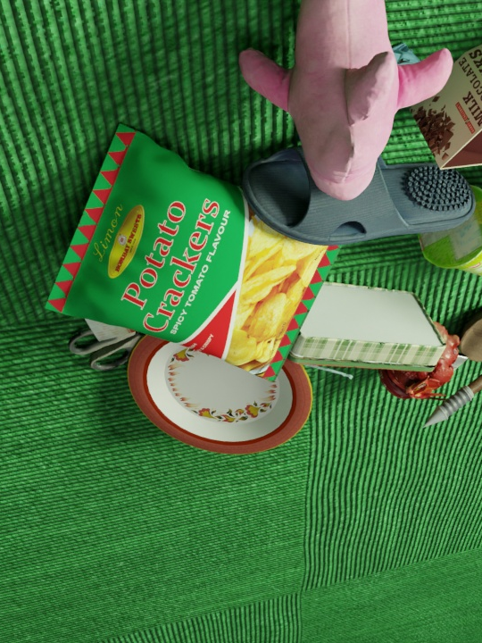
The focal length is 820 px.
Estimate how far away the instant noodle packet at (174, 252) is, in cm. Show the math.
Edge pixels: (82, 212), (311, 306)
Real size ≈ 25.1 cm
Size in the image = √((311 - 82)² + (306 - 212)²) = 248 px
Distance = focal length × real size / size in the image = 820 × 25.1 / 248 = 83.0 cm
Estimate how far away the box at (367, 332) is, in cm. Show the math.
Edge pixels: (296, 339), (445, 348)
Real size ≈ 18.1 cm
Size in the image = √((445 - 296)² + (348 - 339)²) = 149 px
Distance = focal length × real size / size in the image = 820 × 18.1 / 149 = 99.6 cm
